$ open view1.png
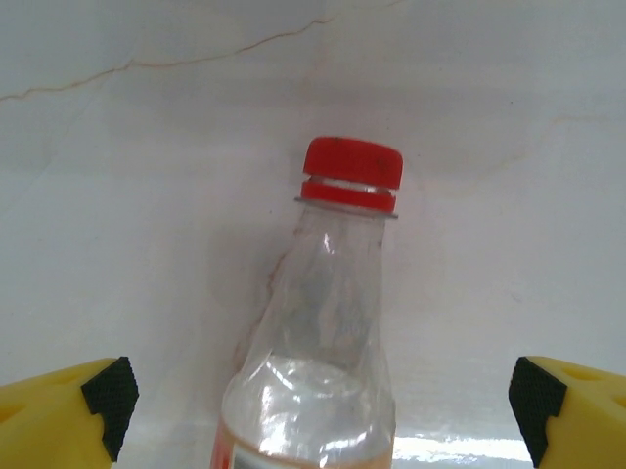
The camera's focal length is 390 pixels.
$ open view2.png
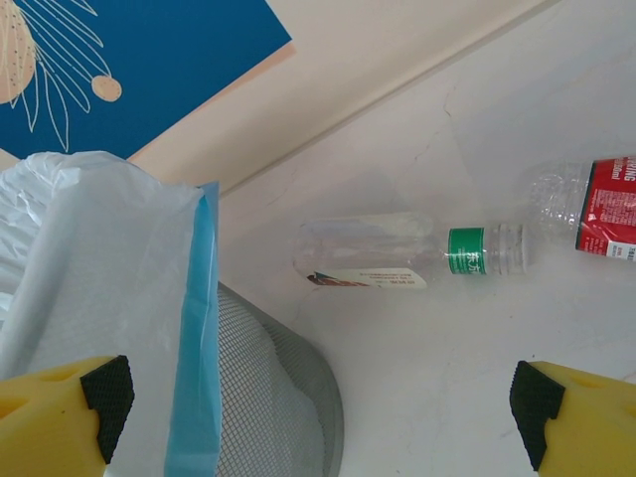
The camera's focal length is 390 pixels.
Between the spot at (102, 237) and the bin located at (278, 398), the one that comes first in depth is the spot at (102, 237).
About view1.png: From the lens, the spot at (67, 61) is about 14.0 centimeters away.
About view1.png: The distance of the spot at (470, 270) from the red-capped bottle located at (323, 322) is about 6.1 centimeters.
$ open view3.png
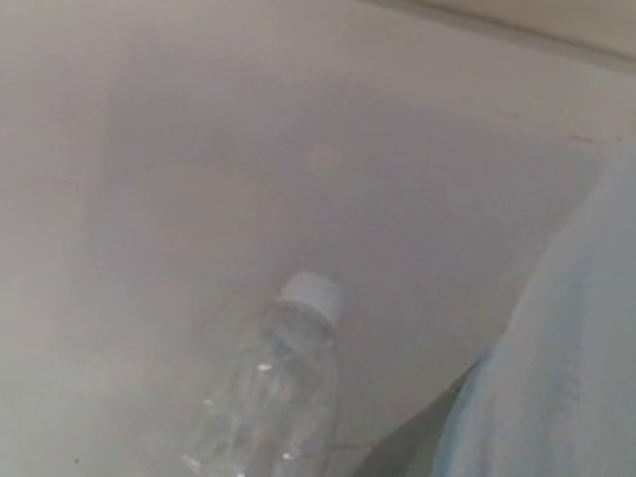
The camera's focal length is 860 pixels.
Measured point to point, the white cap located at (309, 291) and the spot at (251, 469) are 8.4 centimeters apart.
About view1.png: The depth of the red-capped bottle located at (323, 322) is 15.2 centimeters.
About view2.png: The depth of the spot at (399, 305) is 37.0 centimeters.
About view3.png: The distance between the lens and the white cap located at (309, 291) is 38.9 centimeters.
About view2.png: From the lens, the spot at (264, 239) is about 52.2 centimeters away.
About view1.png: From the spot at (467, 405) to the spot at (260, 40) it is 16.2 centimeters.
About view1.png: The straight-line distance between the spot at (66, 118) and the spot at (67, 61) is 2.1 centimeters.
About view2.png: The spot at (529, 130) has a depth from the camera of 38.4 centimeters.
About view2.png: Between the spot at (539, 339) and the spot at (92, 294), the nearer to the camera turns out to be the spot at (92, 294).
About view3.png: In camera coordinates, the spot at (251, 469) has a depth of 34.0 centimeters.
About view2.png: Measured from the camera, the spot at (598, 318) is 28.0 centimeters away.
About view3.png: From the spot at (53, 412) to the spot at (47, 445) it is 1.4 centimeters.
